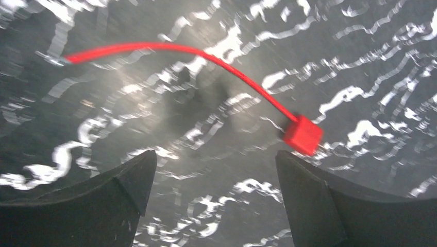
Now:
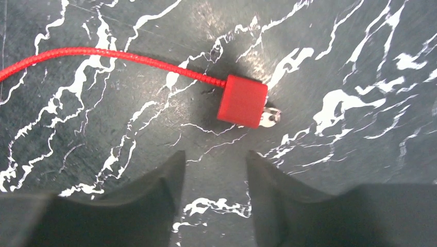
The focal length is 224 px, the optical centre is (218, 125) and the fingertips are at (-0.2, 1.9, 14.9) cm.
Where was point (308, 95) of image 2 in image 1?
[350, 120]
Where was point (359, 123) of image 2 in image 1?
[375, 148]
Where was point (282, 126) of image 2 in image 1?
[327, 136]
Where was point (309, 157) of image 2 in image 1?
[337, 164]
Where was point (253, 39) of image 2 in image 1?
[331, 72]
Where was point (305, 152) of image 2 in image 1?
[337, 159]
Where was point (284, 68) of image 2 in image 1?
[342, 97]
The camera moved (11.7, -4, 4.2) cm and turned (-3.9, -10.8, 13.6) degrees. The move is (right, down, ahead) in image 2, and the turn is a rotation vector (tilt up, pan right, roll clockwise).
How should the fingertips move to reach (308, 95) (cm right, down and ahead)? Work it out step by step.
Same point in image 1: (350, 120)
Lens distortion: small
Without the rotation = (350, 120) rotated by (3.9, 10.8, -13.6) degrees = (408, 62)
Parallax in x = 408 − 308 = 100 px
Pixels from centre = 408 − 218 = 190 px
Depth = (focal length × move right − pixels from centre × move ahead) / parallax = (224 × 11.7 − 190 × 4.2) / 100 = (2620.8 − 798) / 100 = 1822.8 / 100 = 18.2 cm
Right of the camera = (x − centre x) × depth / focal length = (308 − 218) × 18.2 / 224 = 7.3 cm
Down from the camera = (y − centre y) × depth / focal length = (95 − 125) × 18.2 / 224 = -2.4 cm
From the fingertips = (right, down, depth) − fingertips = (7.3, -2.4, 18.2) − (-0.2, 1.9, 14.9) = (7.5, -4.3, 3.3) cm
Between the fingers? no
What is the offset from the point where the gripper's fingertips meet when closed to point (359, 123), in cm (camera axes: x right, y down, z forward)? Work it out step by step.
Same point in image 1: (375, 148)
Lens distortion: small
Without the rotation = (375, 148) rotated by (3.9, 10.8, -13.6) degrees = (448, 86)
Parallax in x = 448 − 359 = 89 px
Pixels from centre = 448 − 218 = 230 px
Depth = (focal length × move right − pixels from centre × move ahead) / parallax = (224 × 11.7 − 230 × 4.2) / 89 = (2620.8 − 966) / 89 = 1654.8 / 89 = 18.6 cm
Right of the camera ≈ 11.9 cm
Down from the camera ≈ -0.2 cm
From the fingertips = (right, down, depth) − fingertips = (11.9, -0.2, 18.6) − (-0.2, 1.9, 14.9) = (12.1, -2.1, 3.7) cm
Between the fingers? no
